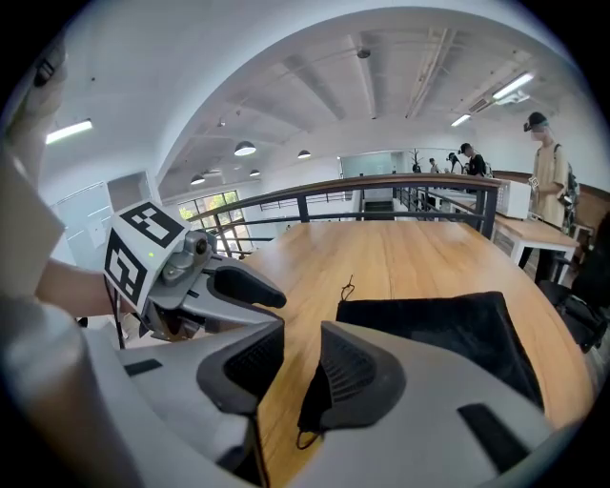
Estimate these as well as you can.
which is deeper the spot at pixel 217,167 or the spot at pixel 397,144 The spot at pixel 217,167.
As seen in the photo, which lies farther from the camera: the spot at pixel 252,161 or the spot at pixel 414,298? The spot at pixel 252,161.
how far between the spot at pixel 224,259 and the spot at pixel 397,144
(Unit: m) Around 6.68 m.
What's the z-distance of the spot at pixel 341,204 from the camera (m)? Around 6.27 m.
